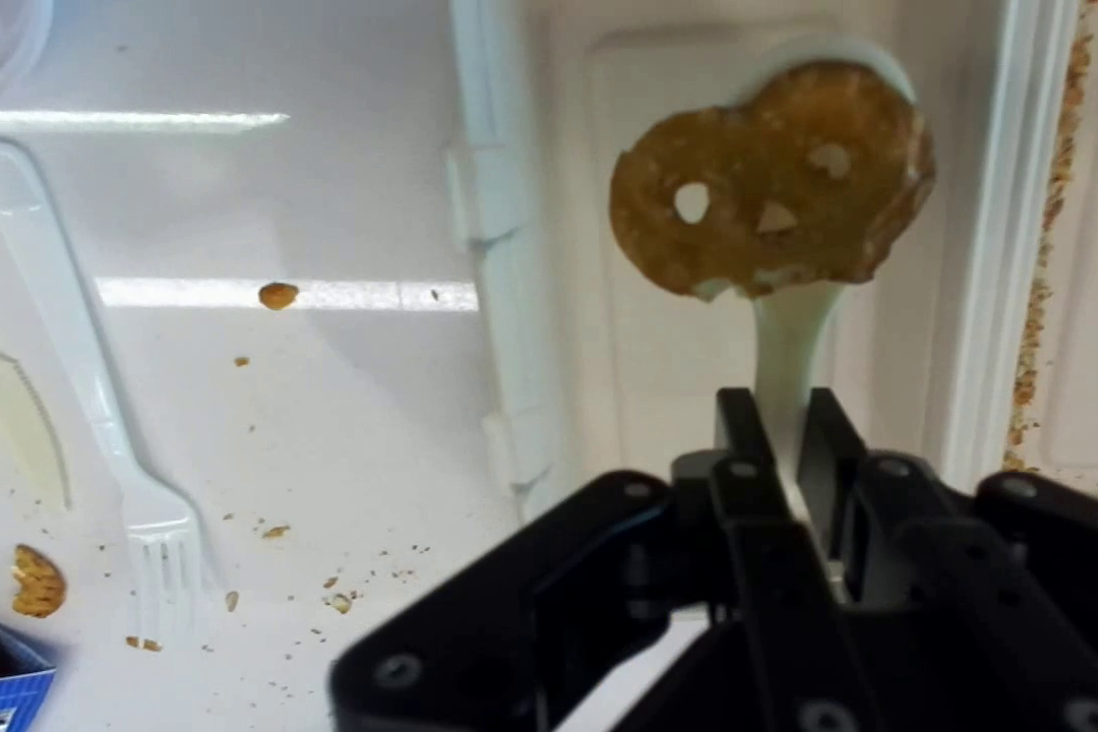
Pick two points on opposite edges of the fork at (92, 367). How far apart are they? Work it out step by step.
True span ≈ 19.4 cm
Edge pixels: (15, 146), (186, 633)
Apparent span = sqrt((186 - 15)^2 + (633 - 146)^2) = 516 px
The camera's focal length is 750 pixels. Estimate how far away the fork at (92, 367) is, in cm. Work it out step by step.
Distance from the camera = focal length * true span / apparent span = 750 * 19.4 / 516 = 28.2 cm
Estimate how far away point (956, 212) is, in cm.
22.1
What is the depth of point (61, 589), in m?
0.295
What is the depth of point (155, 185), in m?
0.233
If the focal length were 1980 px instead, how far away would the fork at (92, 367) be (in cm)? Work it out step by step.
Distance from the camera = focal length * true span / apparent span = 1980 * 19.4 / 516 = 74.4 cm
